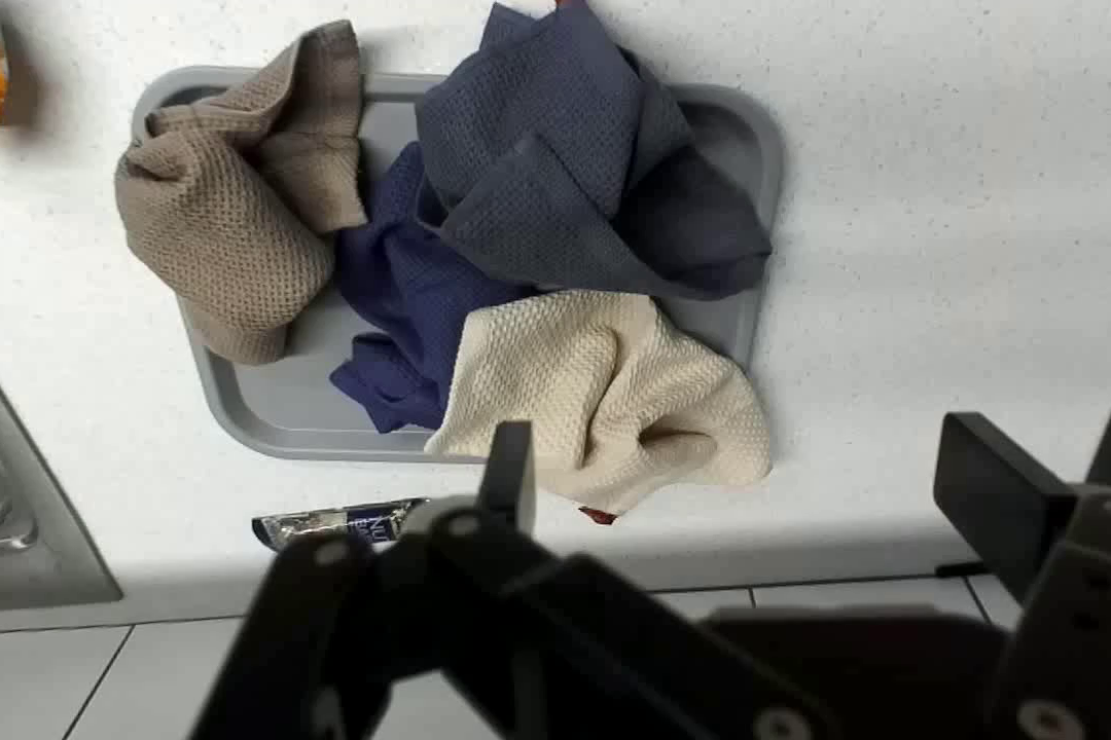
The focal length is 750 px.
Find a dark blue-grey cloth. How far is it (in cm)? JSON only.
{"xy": [576, 198], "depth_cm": 41.9}
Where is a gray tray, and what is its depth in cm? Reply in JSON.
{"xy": [280, 407], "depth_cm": 60.1}
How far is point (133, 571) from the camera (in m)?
0.703
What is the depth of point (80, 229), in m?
0.521
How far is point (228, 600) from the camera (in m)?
0.725
